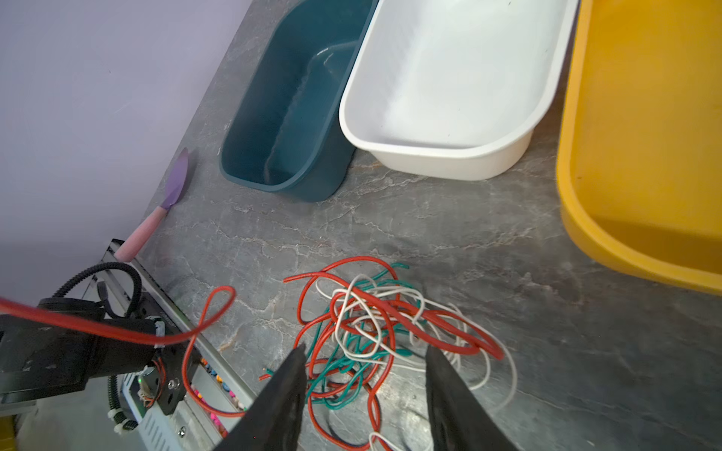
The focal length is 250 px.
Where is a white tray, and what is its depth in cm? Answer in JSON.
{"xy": [455, 79], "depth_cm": 26.0}
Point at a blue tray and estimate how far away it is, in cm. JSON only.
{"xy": [287, 151], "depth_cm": 35.1}
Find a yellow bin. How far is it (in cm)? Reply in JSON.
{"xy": [640, 146], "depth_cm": 17.2}
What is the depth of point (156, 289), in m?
0.407
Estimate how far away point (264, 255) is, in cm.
31.8
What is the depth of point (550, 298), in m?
0.175
